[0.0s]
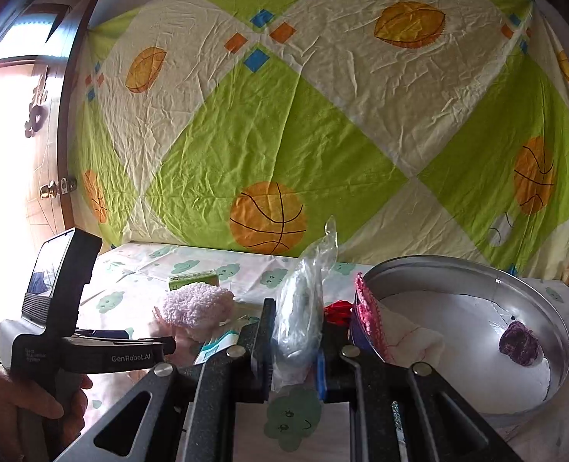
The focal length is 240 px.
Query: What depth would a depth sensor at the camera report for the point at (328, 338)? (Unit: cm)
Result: 8.5 cm
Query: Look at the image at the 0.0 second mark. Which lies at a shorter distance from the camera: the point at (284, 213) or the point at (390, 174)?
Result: the point at (390, 174)
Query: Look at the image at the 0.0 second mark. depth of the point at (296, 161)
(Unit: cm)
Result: 37.6 cm
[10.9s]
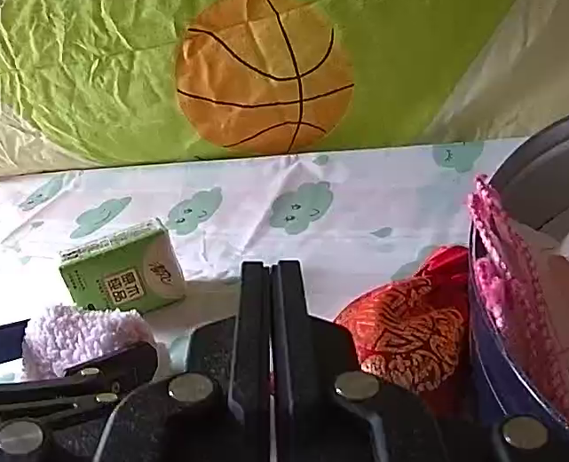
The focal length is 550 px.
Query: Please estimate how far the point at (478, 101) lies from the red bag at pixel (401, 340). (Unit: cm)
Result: 25.3 cm
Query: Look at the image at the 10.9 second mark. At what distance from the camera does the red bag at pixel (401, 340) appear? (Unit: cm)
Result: 21.5 cm
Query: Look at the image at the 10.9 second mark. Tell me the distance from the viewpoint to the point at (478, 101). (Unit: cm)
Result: 39.7 cm
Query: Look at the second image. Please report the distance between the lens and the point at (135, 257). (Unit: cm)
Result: 31.0 cm
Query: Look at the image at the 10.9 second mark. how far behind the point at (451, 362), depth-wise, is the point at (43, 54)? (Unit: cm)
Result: 24.0 cm
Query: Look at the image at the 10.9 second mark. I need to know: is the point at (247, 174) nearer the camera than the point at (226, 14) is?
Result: no
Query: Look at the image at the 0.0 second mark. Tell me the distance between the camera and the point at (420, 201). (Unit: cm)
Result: 35.9 cm
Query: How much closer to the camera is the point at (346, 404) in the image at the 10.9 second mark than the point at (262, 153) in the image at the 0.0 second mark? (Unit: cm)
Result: 30.1 cm
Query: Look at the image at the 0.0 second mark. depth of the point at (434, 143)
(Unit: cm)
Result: 30.7 cm
